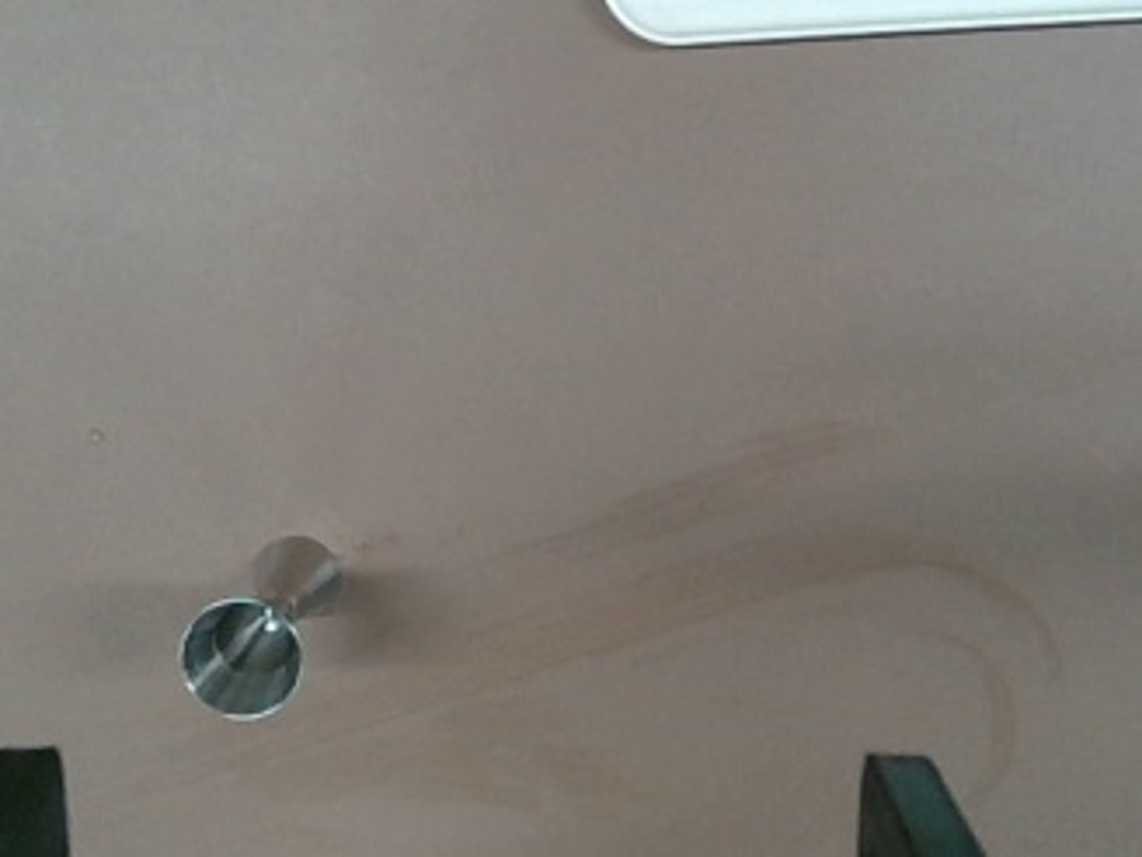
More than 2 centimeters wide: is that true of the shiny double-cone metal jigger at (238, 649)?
yes
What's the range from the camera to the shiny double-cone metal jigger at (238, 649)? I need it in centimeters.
57.6
